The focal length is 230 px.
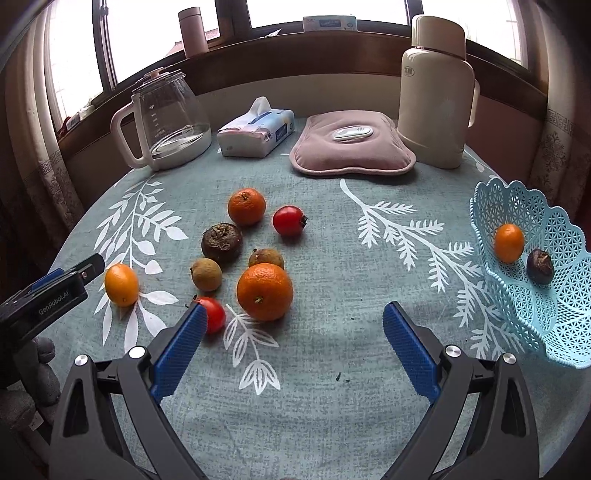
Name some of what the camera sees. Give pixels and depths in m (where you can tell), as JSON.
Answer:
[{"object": "blue basket", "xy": [547, 317]}, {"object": "dark brown fruit", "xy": [222, 242], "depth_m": 0.195}, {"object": "big orange", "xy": [265, 291], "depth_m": 0.140}, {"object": "tablecloth", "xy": [332, 258], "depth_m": 0.190}]

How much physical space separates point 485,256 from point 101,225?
471 mm

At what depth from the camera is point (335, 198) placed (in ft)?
0.796

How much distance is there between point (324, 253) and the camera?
0.642 ft

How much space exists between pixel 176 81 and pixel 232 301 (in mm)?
409

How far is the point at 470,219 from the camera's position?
200 millimetres

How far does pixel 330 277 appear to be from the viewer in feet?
0.583

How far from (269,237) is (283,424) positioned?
0.162m

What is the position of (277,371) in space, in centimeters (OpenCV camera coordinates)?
(-1.0, 8.5, 13.2)

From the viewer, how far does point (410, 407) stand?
0.327 ft

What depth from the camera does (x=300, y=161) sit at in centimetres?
28.9

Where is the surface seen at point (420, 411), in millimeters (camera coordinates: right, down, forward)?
(80, 106, 96)

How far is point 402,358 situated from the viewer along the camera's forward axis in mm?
84

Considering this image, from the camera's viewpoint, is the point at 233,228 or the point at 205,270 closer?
the point at 205,270

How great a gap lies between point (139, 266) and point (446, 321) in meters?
0.297

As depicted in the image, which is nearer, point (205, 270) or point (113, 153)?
point (205, 270)

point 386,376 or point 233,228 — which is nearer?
point 386,376

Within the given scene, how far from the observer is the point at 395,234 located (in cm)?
19.8
